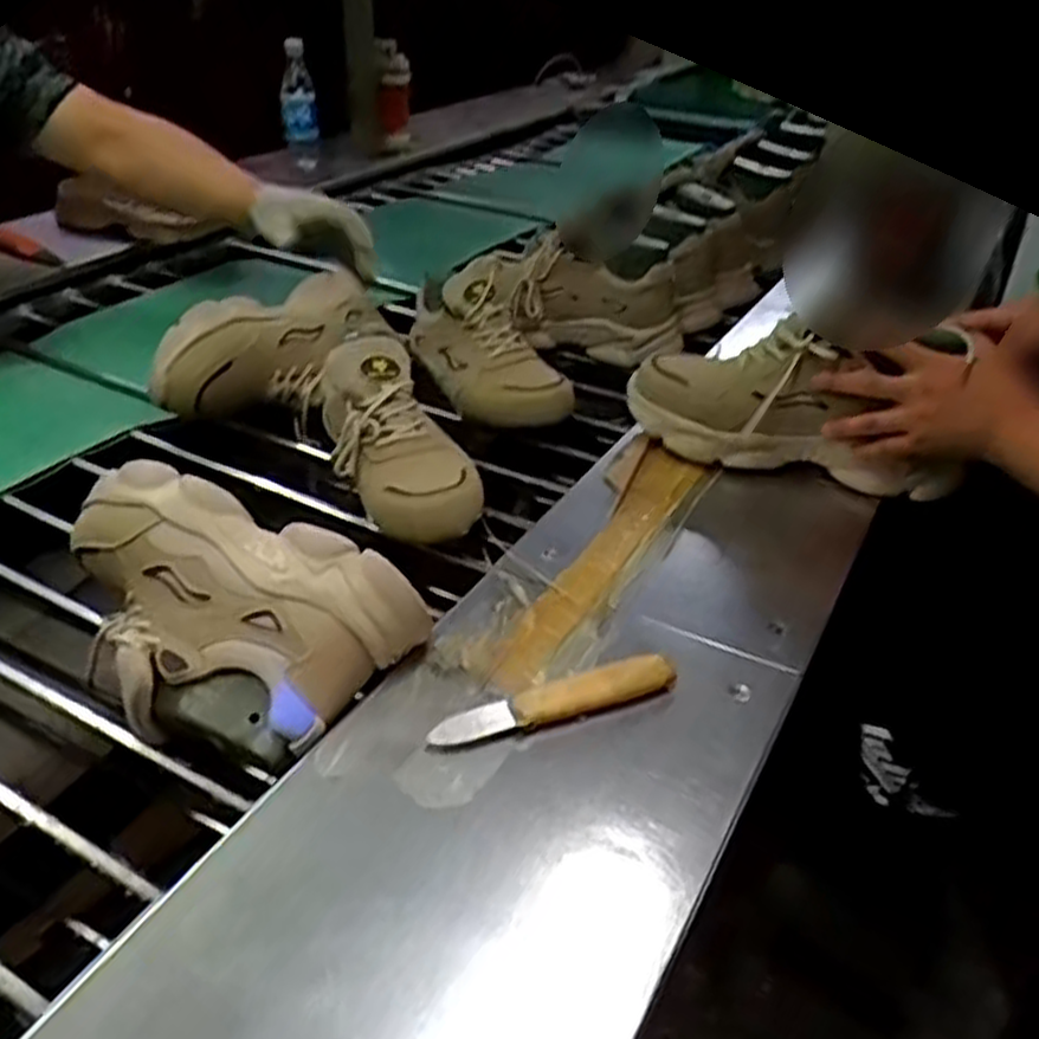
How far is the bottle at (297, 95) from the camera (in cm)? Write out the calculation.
Edge pixels: (292, 36), (306, 170)
Physical size: about 23.1 cm
Size in pixels = sqrt((306 - 292)^2 + (170 - 36)^2) = 135 px
Focal length: about 930 px
Distance from the camera = focal length * physical size / size in pixels = 930 * 23.1 / 135 = 159.1 cm
